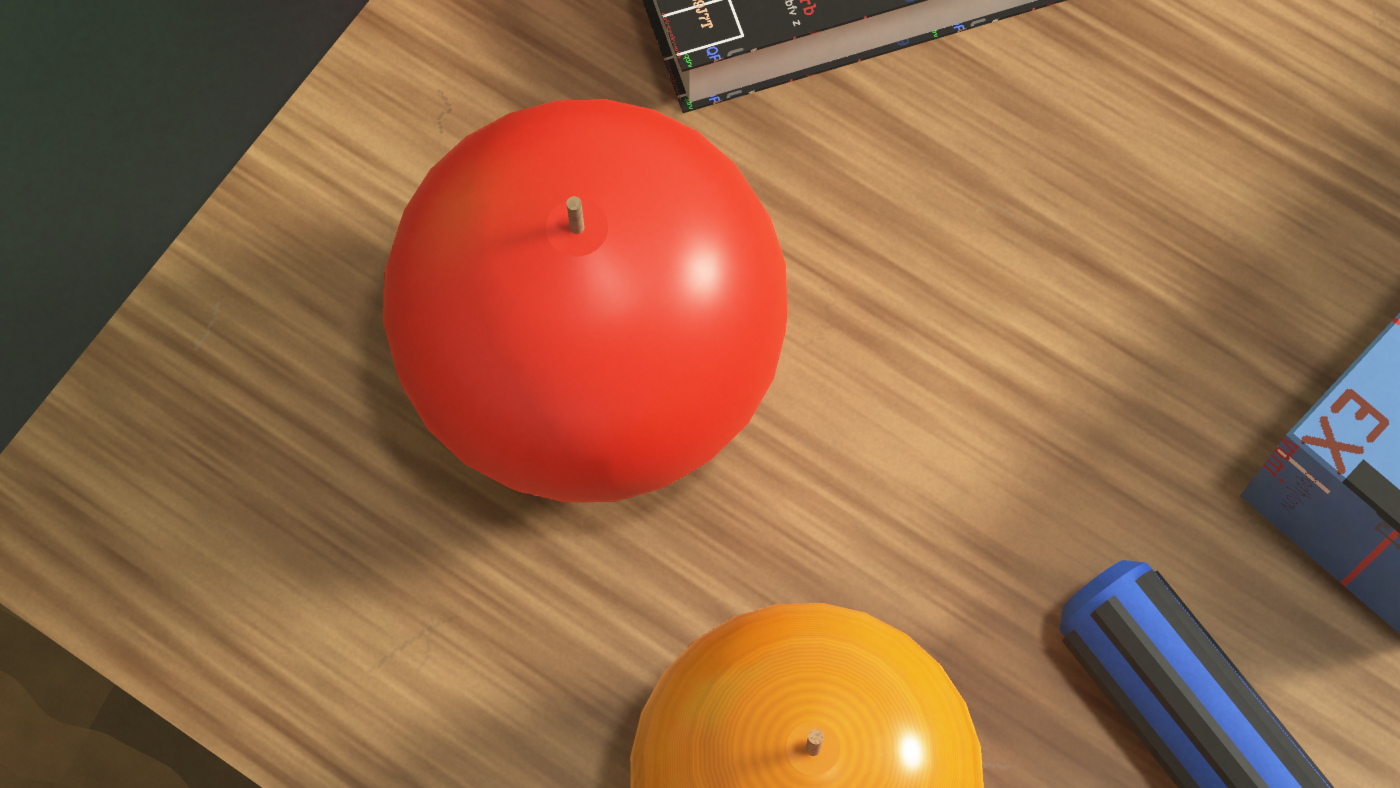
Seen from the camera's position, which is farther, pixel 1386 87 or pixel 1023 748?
pixel 1386 87

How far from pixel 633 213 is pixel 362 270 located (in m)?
0.090

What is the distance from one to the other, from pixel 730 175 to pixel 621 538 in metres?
0.078

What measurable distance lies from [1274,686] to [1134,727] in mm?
34

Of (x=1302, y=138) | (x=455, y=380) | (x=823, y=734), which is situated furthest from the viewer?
(x=1302, y=138)

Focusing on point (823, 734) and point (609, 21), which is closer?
point (823, 734)

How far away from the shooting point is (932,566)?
447mm

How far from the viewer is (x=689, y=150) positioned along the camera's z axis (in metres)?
0.411

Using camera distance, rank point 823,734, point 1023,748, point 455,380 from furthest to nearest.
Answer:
point 1023,748
point 455,380
point 823,734

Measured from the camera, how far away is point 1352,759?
17.11 inches

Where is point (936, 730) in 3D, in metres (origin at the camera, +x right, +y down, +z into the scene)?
(0.040, 0.056, 0.386)

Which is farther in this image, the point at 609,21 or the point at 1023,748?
the point at 609,21

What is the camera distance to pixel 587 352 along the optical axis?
394mm

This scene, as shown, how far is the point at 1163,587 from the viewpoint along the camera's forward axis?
0.425 m

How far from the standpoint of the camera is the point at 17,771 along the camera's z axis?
1151 mm

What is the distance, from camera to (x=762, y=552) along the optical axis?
1.470 ft

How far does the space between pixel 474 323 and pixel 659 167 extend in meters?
0.043

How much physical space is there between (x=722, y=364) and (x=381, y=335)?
9.0cm

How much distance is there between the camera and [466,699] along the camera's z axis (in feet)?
1.439

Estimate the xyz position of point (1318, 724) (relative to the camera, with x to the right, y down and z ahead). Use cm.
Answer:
(11.7, 6.2, 43.7)

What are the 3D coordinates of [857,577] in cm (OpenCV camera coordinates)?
(3.0, 3.5, 44.6)

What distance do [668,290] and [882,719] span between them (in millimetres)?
81

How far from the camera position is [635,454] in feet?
1.331
